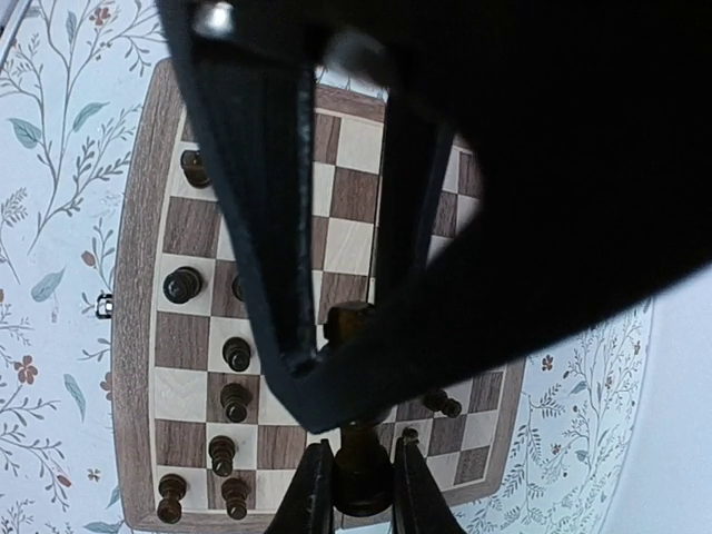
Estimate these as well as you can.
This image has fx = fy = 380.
Seen from the camera, of pixel (x=37, y=278) and pixel (x=428, y=185) the further one is pixel (x=37, y=278).
Seen from the camera, pixel (x=444, y=231) lies at a depth of 24.3 centimetres.
Comparing pixel (x=169, y=162) with pixel (x=366, y=493), the object at greater depth is pixel (x=169, y=162).
Pixel (x=365, y=442) appears at a camera distance of 8.0 centimetres.
As far as I can tell, pixel (x=468, y=190) is 25.1 centimetres from the camera.
